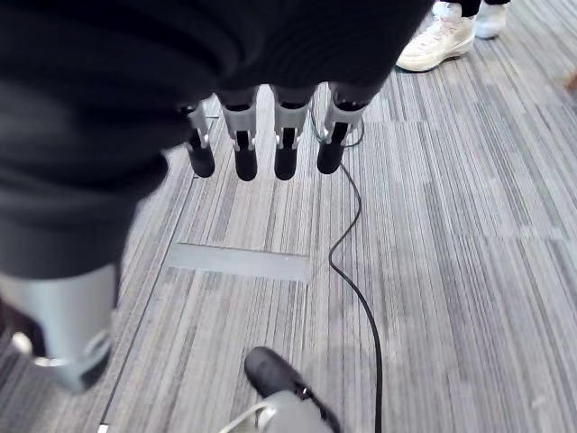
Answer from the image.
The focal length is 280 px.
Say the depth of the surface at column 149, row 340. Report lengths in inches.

21 inches.

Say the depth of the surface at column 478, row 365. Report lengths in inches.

18 inches.

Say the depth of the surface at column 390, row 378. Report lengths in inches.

18 inches.

